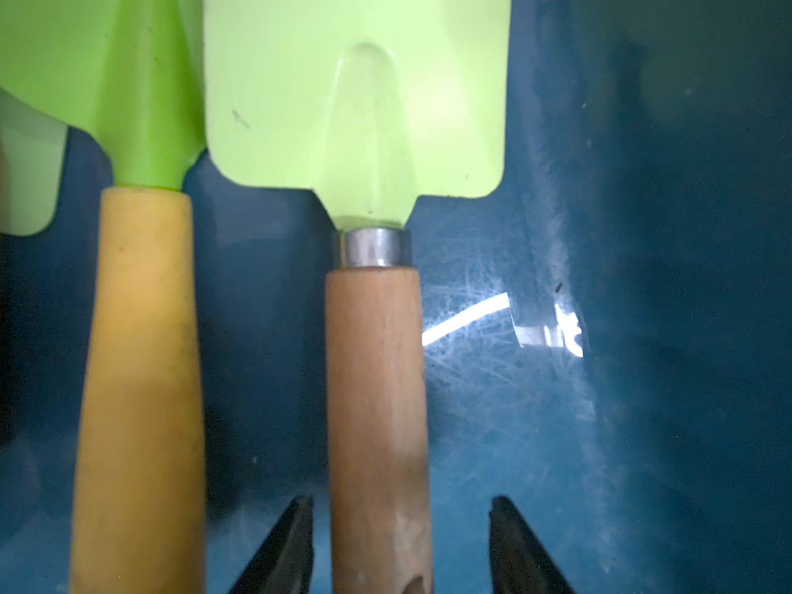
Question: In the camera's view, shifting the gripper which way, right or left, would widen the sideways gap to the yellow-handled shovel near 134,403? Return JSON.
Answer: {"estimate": "right"}

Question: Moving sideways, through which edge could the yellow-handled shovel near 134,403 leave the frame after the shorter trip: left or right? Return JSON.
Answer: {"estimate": "left"}

